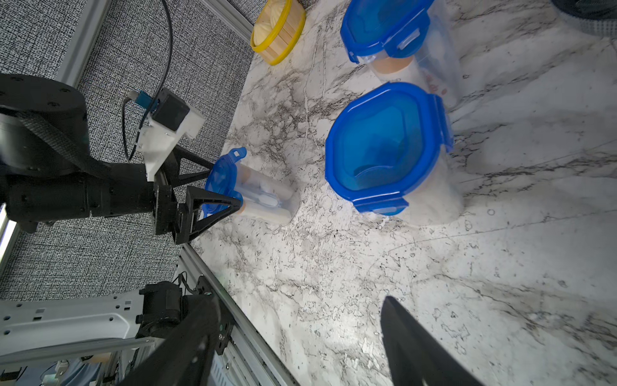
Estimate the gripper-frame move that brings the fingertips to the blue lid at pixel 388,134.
6.0 cm right, 5.1 cm up, 8.8 cm forward
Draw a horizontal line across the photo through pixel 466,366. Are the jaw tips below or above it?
above
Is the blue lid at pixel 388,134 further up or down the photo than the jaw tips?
up
